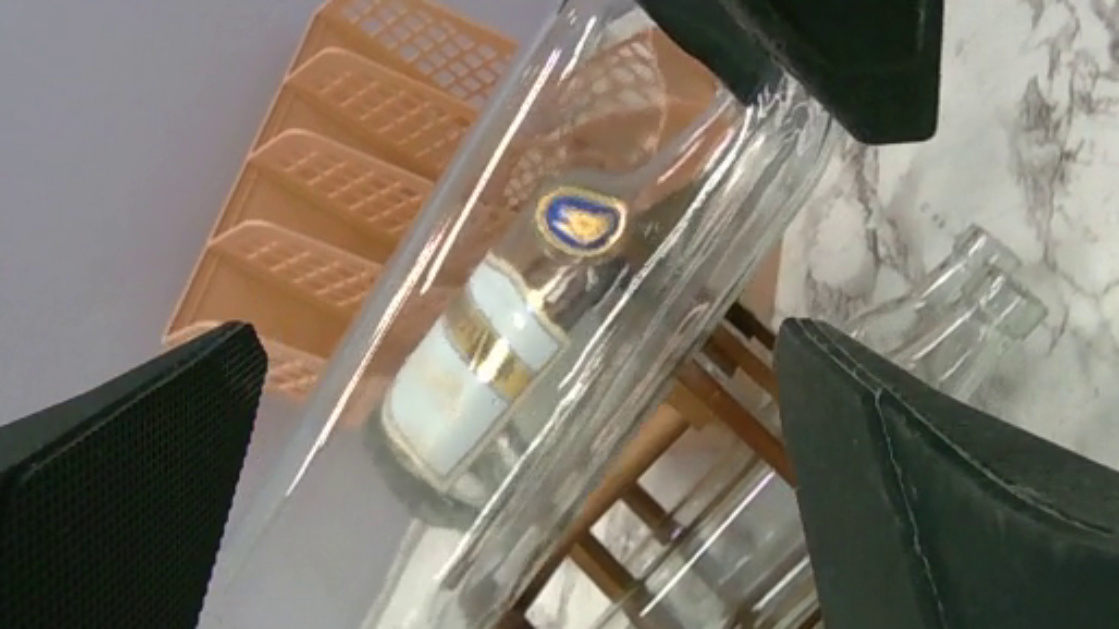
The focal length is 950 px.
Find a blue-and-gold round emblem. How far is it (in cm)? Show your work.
Location: (582, 218)
Edges: (538, 222), (625, 222)
Apparent span = 625 - 538 = 87 px
Actual span ~ 1.4 cm
Distance from the camera = focal length * actual span / apparent span = 950 * 1.4 / 87 = 15.3 cm
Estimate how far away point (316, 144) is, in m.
0.709
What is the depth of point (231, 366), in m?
0.135
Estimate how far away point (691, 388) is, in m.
0.322
